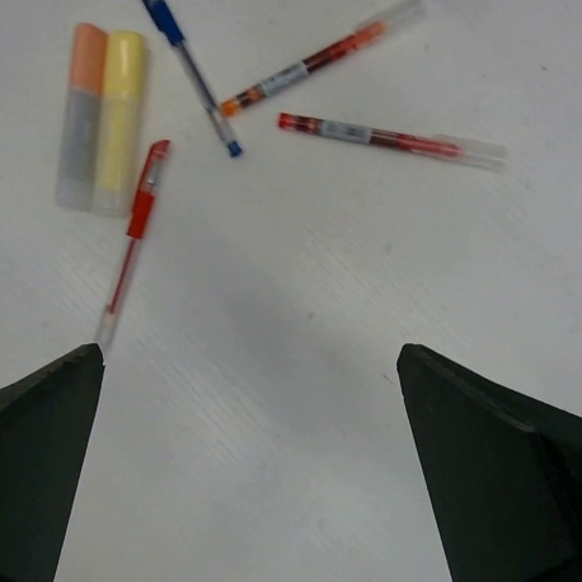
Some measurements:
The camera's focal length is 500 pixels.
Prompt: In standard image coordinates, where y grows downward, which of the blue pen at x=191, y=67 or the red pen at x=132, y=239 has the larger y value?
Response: the red pen

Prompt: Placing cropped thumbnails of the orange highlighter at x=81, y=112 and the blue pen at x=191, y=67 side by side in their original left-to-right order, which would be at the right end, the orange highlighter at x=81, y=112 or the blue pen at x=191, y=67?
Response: the blue pen

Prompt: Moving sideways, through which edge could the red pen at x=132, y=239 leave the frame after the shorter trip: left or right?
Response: left

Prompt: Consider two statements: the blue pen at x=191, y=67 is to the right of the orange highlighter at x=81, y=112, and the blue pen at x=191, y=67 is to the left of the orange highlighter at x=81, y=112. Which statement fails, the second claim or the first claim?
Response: the second claim

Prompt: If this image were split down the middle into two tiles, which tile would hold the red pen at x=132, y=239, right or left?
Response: left

